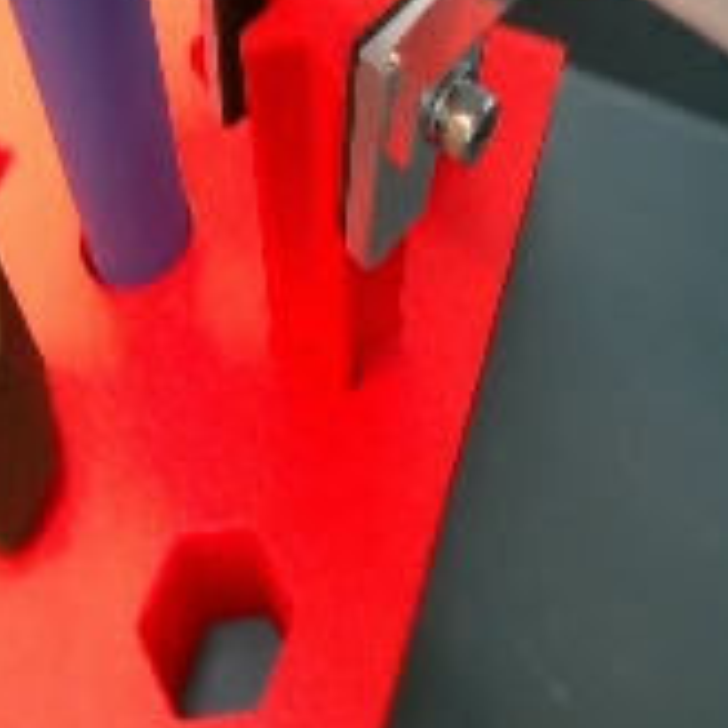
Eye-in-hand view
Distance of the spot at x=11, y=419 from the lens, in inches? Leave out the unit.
5.5
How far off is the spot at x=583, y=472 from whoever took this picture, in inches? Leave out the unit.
9.2
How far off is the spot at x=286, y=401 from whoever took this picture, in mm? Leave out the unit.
183
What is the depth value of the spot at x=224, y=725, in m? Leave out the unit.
0.150
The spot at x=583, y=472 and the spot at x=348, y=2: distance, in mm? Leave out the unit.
147
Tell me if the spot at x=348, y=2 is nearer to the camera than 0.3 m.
yes
